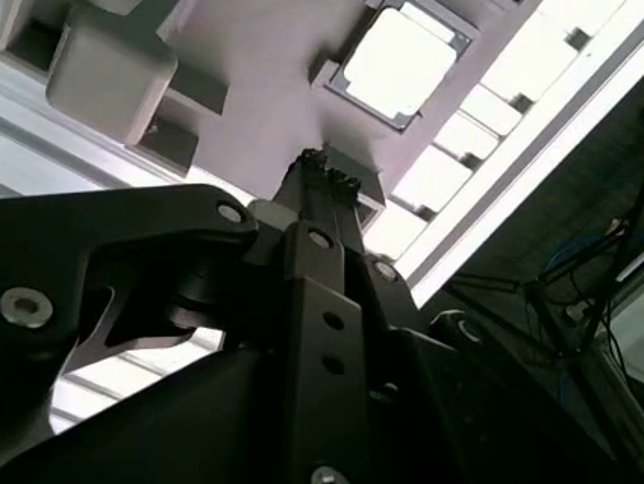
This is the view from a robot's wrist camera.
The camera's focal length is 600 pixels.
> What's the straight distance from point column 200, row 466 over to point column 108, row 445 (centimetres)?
I get 1.1 centimetres.
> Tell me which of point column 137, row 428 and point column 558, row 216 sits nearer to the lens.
Going with point column 137, row 428.
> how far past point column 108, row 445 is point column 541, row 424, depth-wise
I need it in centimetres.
Roughly 3.7 centimetres.
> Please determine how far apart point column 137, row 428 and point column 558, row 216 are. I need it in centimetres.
Roughly 139.9 centimetres in a straight line.
